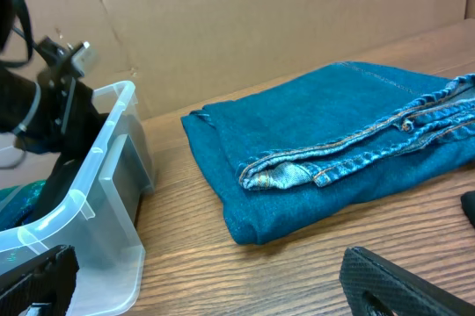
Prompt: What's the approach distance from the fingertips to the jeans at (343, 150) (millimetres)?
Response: 188 millimetres.

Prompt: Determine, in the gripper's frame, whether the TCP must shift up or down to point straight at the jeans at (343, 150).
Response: Down.

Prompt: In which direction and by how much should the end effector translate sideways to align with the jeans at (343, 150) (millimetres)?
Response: 132 millimetres right.

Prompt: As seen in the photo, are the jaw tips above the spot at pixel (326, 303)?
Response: Yes.

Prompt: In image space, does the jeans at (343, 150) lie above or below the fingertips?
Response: Above.

